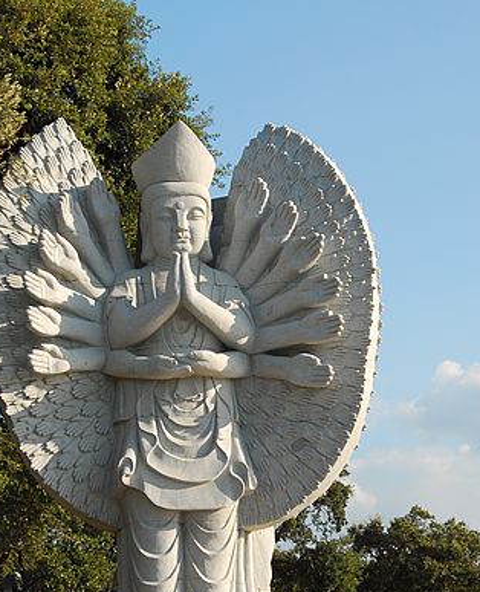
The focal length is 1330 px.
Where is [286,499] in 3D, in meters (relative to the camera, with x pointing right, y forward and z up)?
(0.35, 10.08, -1.54)

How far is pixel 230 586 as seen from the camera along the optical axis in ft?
32.4

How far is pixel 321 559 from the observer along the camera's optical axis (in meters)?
34.0

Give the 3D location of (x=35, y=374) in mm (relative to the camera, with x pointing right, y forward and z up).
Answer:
(-1561, 10197, -596)

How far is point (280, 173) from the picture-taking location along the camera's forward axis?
10812mm

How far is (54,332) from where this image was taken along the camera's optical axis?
33.2ft

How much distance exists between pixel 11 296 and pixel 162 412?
59.2 inches

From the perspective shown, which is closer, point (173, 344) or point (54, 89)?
point (173, 344)

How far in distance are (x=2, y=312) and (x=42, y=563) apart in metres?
19.5

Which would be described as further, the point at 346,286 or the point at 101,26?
the point at 101,26

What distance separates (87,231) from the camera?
10.6m

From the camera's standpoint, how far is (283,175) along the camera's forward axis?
10.8 m

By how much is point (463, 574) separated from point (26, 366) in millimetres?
27908

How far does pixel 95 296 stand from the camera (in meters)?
10.5

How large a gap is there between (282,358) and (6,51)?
7626 mm

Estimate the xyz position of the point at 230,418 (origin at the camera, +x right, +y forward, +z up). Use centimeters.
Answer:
(-8, 1017, -93)

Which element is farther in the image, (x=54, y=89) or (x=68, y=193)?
(x=54, y=89)

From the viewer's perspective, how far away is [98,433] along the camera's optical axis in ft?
33.7

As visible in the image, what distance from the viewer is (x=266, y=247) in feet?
34.7

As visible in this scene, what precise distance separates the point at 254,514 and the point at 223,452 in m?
0.55

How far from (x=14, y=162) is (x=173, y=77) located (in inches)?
307
